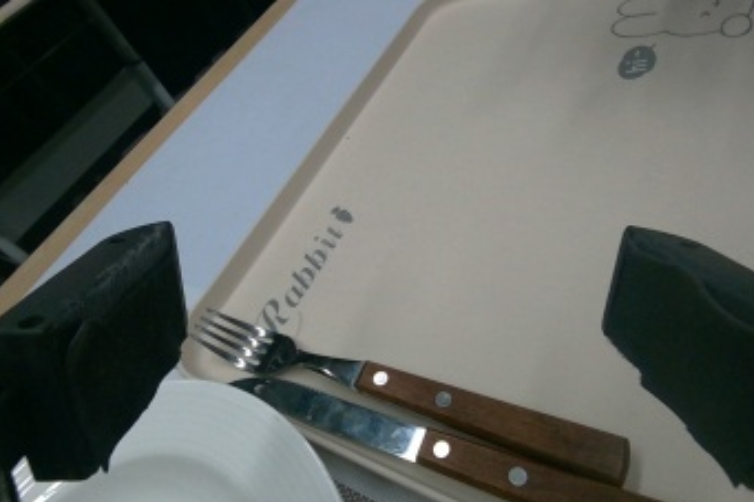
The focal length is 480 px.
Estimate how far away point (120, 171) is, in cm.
49.1
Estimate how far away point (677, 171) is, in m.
0.22
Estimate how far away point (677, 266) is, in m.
0.08
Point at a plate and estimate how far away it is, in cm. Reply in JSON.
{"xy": [215, 467], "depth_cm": 18.5}
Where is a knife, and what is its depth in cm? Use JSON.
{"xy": [576, 500], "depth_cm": 14.5}
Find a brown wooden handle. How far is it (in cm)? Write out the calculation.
Pixel: (580, 447)
Opposite edges: (356, 382), (627, 464)
Size in pixels = sqrt((627 - 356)^2 + (464 - 382)^2) = 283 px
Physical size ≈ 9.7 cm
Depth = focal length * physical size / size in pixels = 480 * 9.7 / 283 = 16.5 cm
